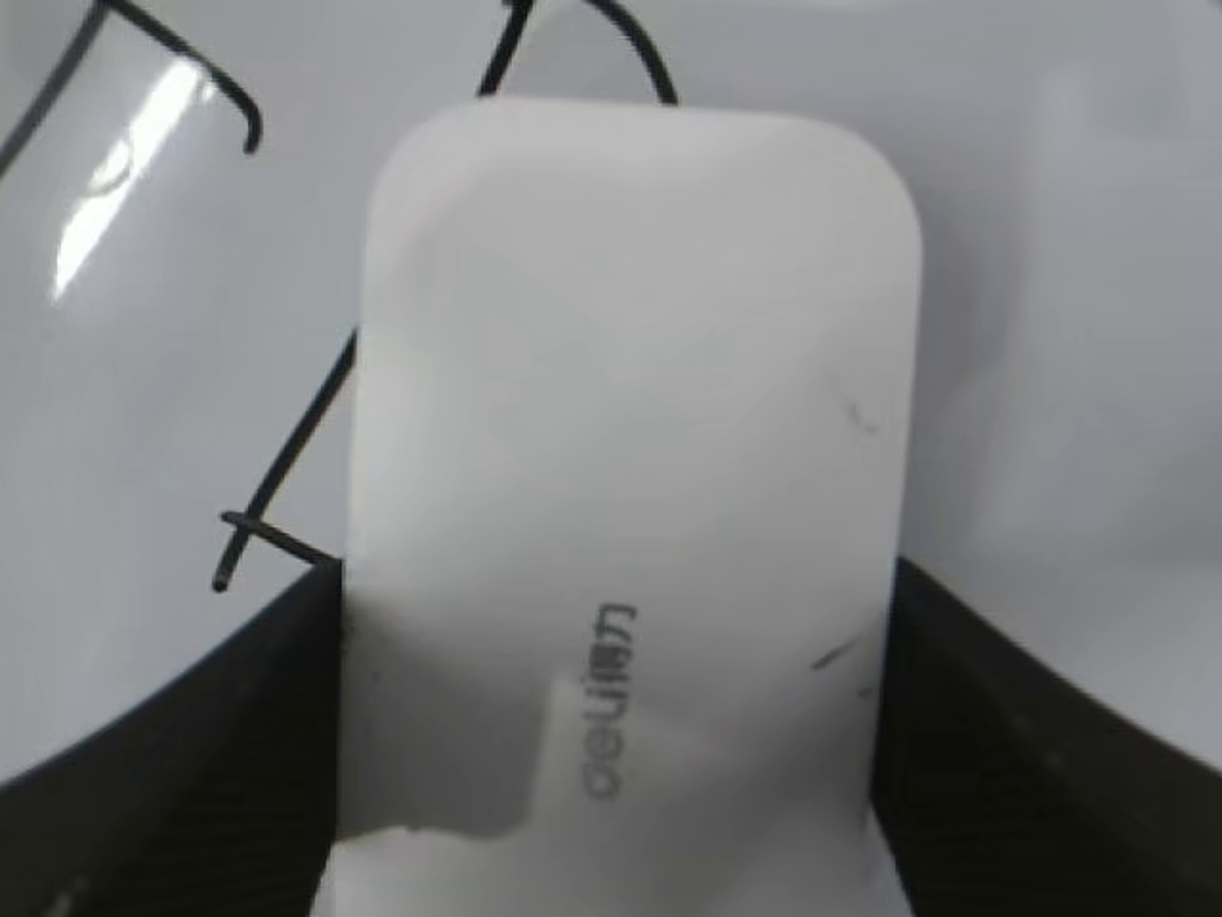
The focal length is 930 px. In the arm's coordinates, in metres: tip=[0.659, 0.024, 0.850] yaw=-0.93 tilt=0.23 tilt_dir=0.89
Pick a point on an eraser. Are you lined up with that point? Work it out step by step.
Eraser: at (631, 480)
Spot straight below the gripper: (606, 620)
Offset right in the picture: about 0.003 m
Offset up in the picture: about 0.023 m
Picture right, in the arm's axes = (cos(yaw), sin(yaw)) = (cos(-0.93), sin(-0.93)) = (0.598, -0.802)
Picture up, in the arm's axes = (-sin(yaw), cos(yaw)) = (0.802, 0.598)
Move = offset right * picture right + offset up * picture up = 0.003 * (0.598, -0.802) + 0.023 * (0.802, 0.598) = (0.020, 0.011) m
Target = tip + move = (0.659, 0.024) + (0.020, 0.011) = (0.679, 0.035) m
Length of the move = sqrt(0.020^2 + 0.011^2) = 0.023 m
Lined up (within 0.02 m)? 0.023 >= 0.02, so no
